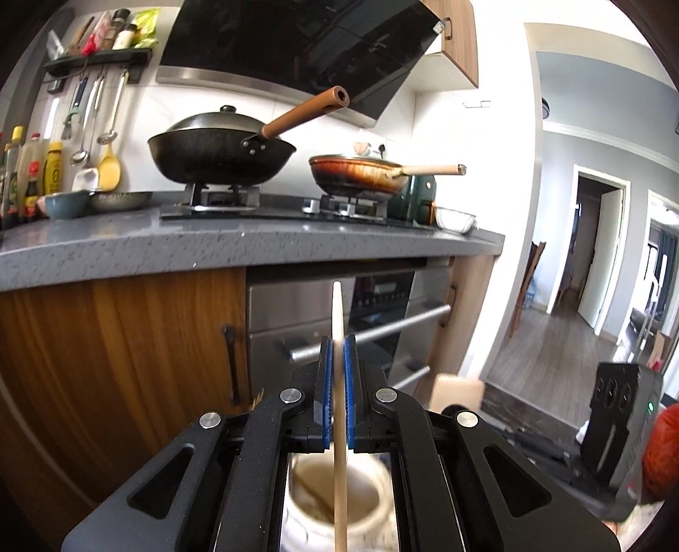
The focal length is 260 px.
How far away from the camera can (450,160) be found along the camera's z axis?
1084mm

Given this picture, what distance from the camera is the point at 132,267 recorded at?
0.215 meters

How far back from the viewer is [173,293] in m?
0.279

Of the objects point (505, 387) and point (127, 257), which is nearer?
point (127, 257)

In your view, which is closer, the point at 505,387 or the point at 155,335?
the point at 155,335

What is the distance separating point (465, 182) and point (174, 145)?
1.135m

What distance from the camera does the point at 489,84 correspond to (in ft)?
2.658

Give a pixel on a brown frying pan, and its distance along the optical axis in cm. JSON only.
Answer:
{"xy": [357, 176], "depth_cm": 65.9}

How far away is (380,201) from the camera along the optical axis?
2.573 feet

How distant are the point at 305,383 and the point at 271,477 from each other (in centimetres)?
4.4

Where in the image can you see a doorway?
(594, 255)

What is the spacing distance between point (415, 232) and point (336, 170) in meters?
0.283

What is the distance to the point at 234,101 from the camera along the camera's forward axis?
679mm

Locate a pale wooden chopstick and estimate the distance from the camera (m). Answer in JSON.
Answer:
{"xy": [338, 310], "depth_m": 0.139}

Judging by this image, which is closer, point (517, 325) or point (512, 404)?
point (512, 404)

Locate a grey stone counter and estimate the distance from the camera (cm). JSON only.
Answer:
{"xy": [170, 246], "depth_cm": 23.8}

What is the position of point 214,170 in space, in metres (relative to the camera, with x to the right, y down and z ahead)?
(-0.237, -0.209, 0.424)

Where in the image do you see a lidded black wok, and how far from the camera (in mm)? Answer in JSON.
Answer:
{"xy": [221, 157], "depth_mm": 401}

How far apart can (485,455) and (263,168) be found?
0.559 meters

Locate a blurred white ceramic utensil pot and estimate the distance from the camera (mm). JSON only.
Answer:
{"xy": [368, 494], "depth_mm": 148}

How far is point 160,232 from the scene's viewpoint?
0.230 m

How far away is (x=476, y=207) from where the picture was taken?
1024 mm

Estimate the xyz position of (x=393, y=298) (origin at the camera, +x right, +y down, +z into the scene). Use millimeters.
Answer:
(120, 39, 573)
